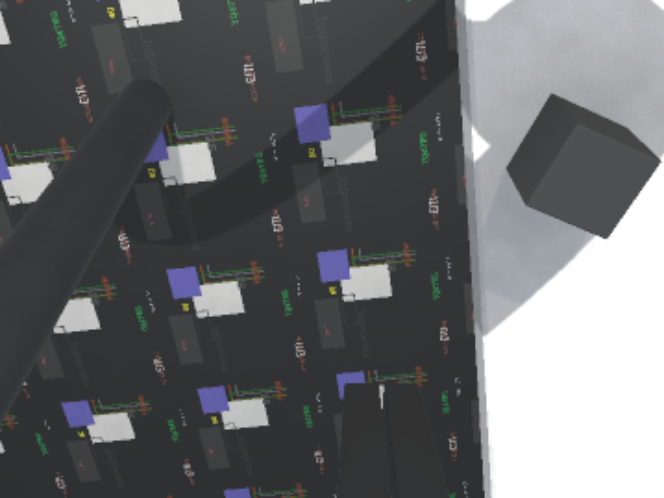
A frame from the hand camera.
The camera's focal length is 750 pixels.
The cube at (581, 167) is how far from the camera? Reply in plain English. 27.7 cm from the camera.
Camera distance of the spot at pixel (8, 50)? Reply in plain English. 121.3 cm or so.
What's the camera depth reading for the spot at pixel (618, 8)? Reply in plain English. I'd estimate 28.3 cm.
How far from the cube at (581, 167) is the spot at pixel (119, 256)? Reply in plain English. Best guess: 124.2 cm.
